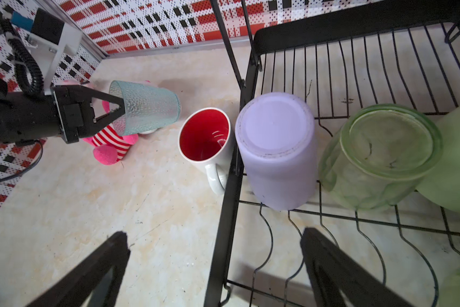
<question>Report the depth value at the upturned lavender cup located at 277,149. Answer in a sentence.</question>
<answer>In this image, the depth of the upturned lavender cup located at 277,149 is roughly 5.3 inches.</answer>
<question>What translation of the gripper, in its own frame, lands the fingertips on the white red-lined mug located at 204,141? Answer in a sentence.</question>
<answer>Measured from the fingertips in the end effector's frame, the white red-lined mug located at 204,141 lies 0.7 inches to the left, 1.9 inches down and 8.5 inches forward.</answer>
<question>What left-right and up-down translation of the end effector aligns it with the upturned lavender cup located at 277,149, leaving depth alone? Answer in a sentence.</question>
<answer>The in-plane displacement between the gripper axis and the upturned lavender cup located at 277,149 amounts to 1.9 inches to the right and 0.9 inches up.</answer>
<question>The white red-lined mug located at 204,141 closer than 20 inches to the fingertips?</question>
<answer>Yep</answer>
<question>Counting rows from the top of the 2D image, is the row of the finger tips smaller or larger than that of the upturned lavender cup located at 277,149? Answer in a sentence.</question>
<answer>The row number is larger for the finger tips.</answer>
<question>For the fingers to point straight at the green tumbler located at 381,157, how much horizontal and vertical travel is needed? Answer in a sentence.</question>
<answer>The alignment correction needed for the green tumbler located at 381,157 in the gripper's own frame is 5.3 inches to the right and 0.5 inches up.</answer>
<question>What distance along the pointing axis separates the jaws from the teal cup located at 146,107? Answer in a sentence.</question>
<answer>Counting only the direction the gripper points, the teal cup located at 146,107 is ahead of the jaw tips by 9.7 inches.</answer>
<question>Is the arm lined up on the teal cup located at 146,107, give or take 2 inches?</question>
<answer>Nope</answer>
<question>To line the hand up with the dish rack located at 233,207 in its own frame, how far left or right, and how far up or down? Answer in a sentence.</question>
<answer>The in-plane displacement from the gripper axis to the dish rack located at 233,207 amounts to 0.9 inches to the right and 3.3 inches down.</answer>
